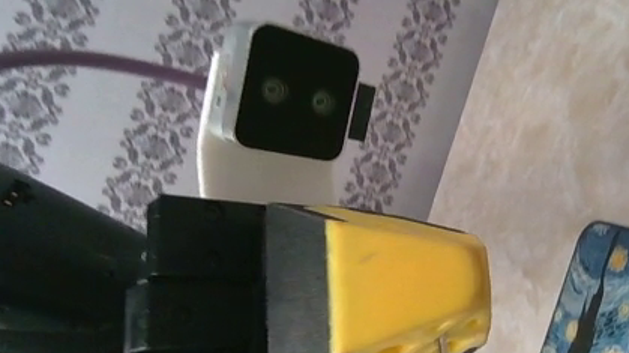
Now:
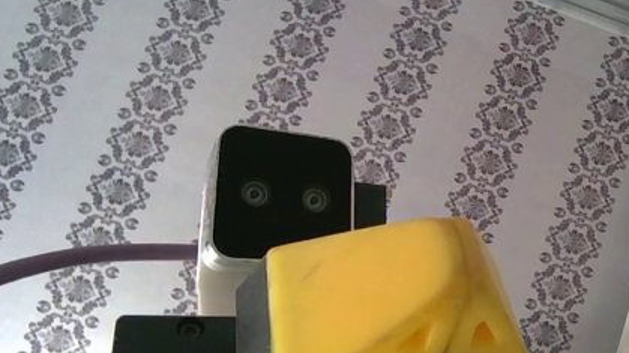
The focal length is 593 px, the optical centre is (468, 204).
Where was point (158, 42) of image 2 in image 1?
out of view
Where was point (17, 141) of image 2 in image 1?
out of view
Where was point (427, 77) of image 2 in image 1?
out of view
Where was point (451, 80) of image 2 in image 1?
out of view
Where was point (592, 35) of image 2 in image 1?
out of view
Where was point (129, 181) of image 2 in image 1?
out of view
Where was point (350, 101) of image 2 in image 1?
out of view
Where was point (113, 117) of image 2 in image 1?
out of view
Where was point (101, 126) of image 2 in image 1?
out of view
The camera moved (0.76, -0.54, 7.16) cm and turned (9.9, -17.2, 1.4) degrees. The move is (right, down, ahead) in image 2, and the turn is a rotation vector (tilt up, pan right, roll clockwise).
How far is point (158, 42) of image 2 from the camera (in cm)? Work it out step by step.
In image 1: out of view, so can't triangulate
Depth by eye ≈ 71.2 cm
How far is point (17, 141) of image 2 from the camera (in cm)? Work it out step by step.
In image 1: out of view, so can't triangulate
Depth by eye ≈ 68.6 cm
